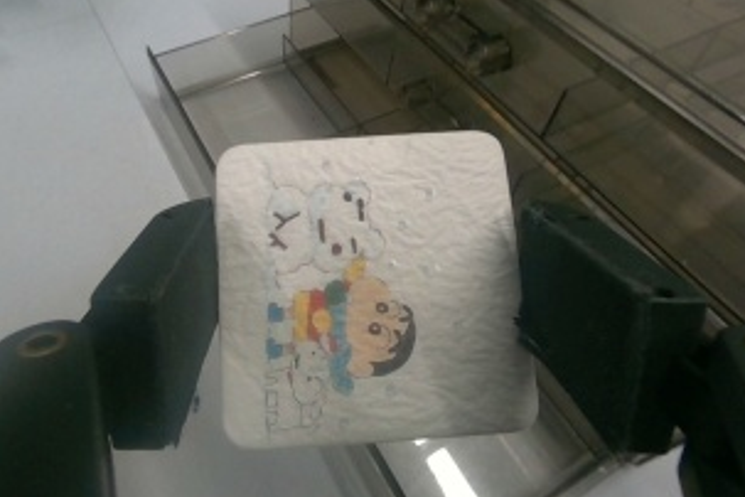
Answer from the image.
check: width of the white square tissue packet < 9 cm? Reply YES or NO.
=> YES
